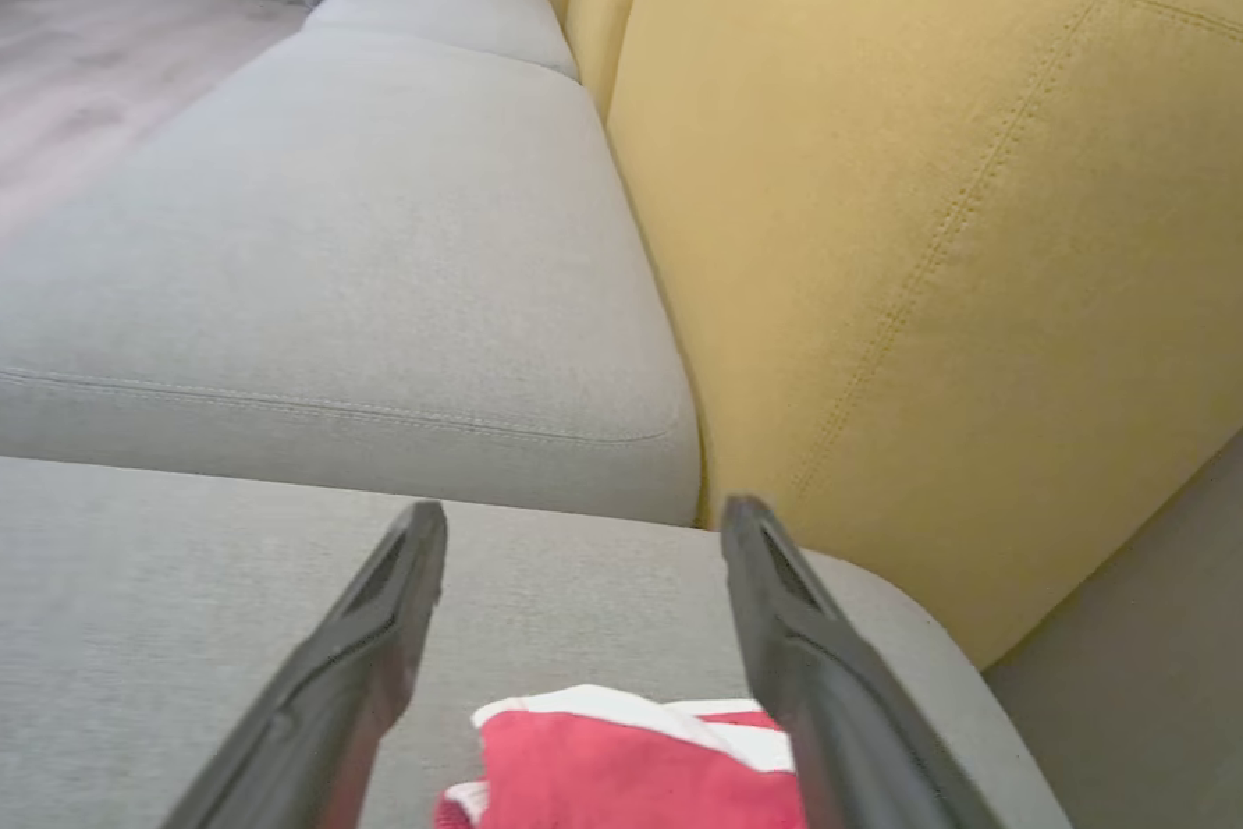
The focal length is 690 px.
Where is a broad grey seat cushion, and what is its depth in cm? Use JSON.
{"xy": [334, 300], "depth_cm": 50.0}
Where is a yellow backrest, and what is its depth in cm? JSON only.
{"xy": [1015, 153], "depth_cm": 33.5}
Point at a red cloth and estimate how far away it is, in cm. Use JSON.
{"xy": [645, 804], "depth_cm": 20.9}
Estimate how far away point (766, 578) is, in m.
0.090
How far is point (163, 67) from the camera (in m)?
1.939
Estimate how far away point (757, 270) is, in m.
0.522
